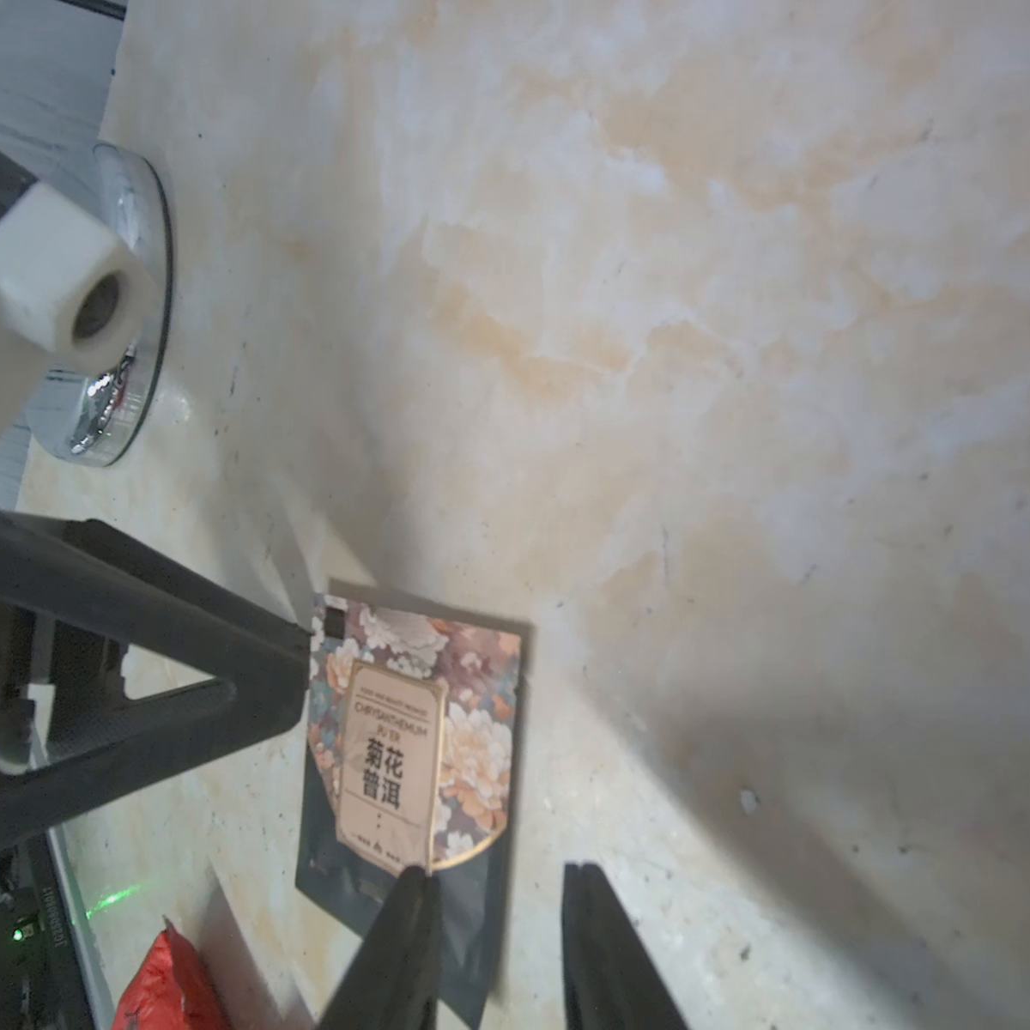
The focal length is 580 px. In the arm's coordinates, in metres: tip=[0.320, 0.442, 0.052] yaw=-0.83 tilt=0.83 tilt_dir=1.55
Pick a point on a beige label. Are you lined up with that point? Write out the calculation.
Beige label: pixel (396, 705)
Spot straight below the gripper: (607, 815)
Error right in the image ≈ -0.066 m
Error up in the image ≈ 0.014 m
Image right, in the arm's axes = (cos(yaw), sin(yaw)) = (cos(-0.83), sin(-0.83)) = (0.675, -0.738)
Image up, in the arm's axes = (-sin(yaw), cos(yaw)) = (0.738, 0.675)
Move = error right * image right + error up * image up = -0.066 * (0.675, -0.738) + 0.014 * (0.738, 0.675) = (-0.034, 0.058) m
Target = tip + move = (0.320, 0.442) + (-0.034, 0.058) = (0.286, 0.500) m
Length of the move = sqrt((-0.034)^2 + 0.058^2) = 0.067 m
Lined up (within 0.02 m)? 0.067 >= 0.02, so no
